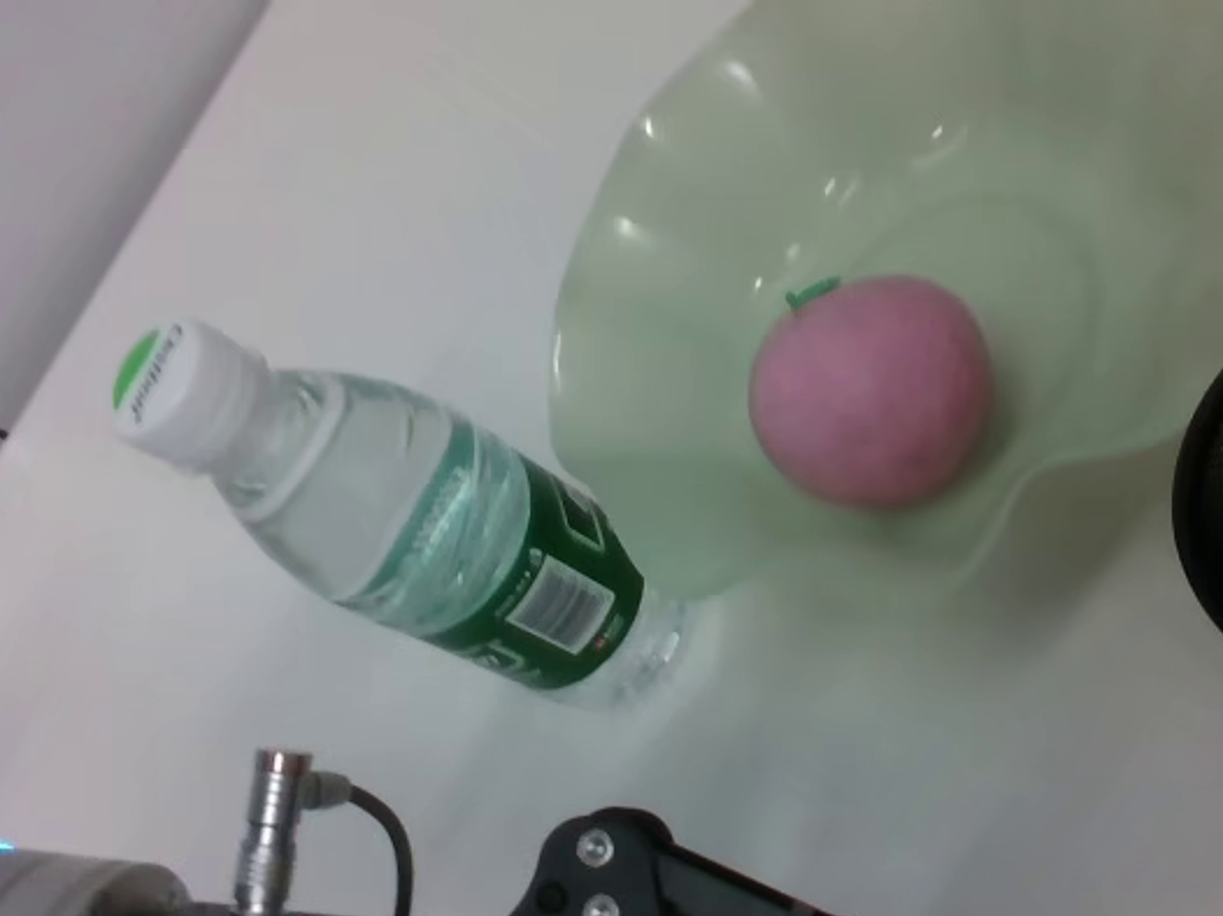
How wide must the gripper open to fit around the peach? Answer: 7 cm wide.
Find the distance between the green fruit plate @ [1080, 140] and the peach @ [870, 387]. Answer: roughly 11 cm
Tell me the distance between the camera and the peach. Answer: It's about 36 cm away.
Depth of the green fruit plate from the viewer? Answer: I'd estimate 41 cm.
